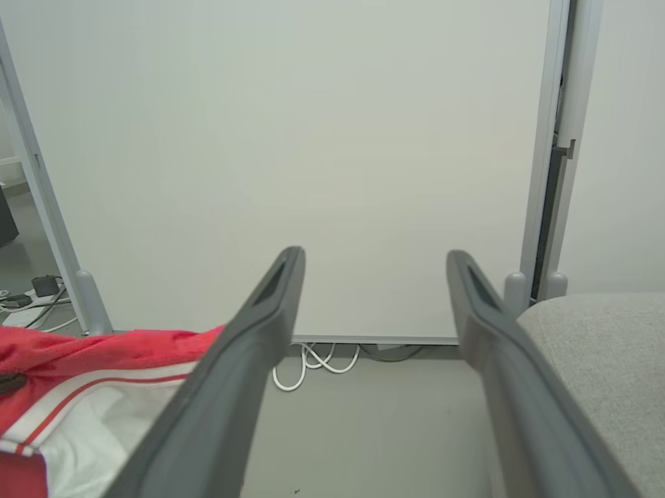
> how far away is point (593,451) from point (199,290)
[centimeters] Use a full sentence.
Taking depth into account, point (199,290) and point (593,451) are 85.9 centimeters apart.
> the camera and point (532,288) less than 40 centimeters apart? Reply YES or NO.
NO
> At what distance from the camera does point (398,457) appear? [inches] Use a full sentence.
Point (398,457) is at a depth of 24.4 inches.
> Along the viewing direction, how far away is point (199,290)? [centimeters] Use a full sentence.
Measured from the camera, point (199,290) is 84.0 centimeters away.
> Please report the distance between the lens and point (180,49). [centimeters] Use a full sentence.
The camera sees point (180,49) at a depth of 63.5 centimeters.
